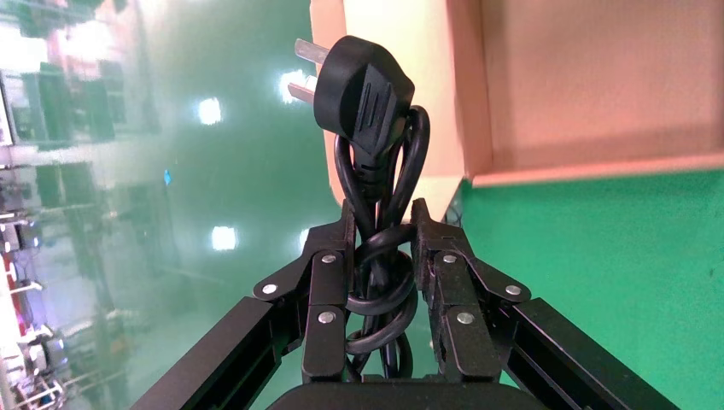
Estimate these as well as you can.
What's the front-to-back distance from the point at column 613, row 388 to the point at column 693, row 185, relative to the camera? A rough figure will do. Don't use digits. One hundred sixty-nine millimetres
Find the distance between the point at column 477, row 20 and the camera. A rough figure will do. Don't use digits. Three hundred eighteen millimetres
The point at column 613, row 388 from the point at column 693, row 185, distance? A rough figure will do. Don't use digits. Two hundred forty-five millimetres
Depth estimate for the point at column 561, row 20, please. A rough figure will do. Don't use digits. Two hundred eighty-five millimetres
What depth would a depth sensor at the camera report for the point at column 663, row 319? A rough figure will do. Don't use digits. Two hundred seventy millimetres
